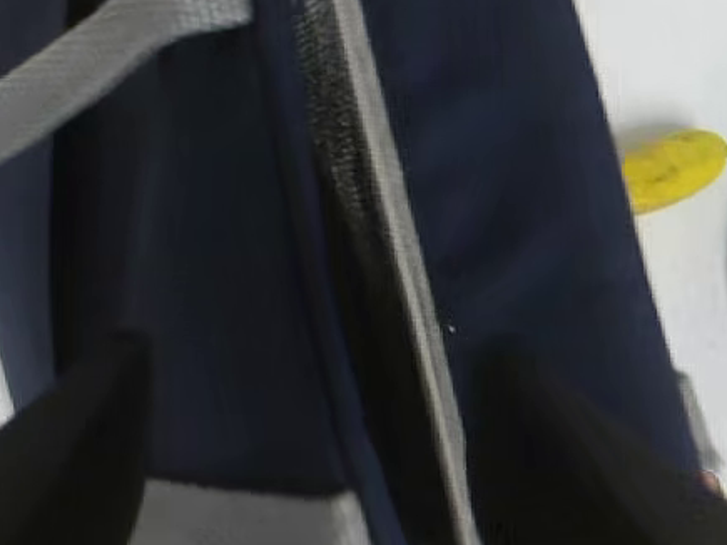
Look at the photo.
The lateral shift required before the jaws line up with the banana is twenty centimetres to the right.
